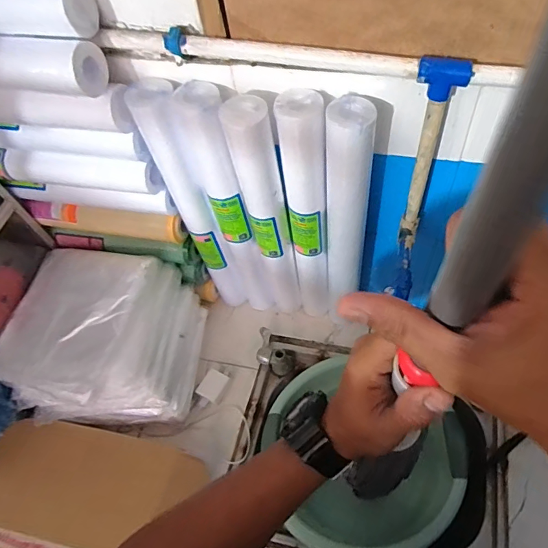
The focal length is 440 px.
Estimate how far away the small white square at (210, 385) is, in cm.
84.1
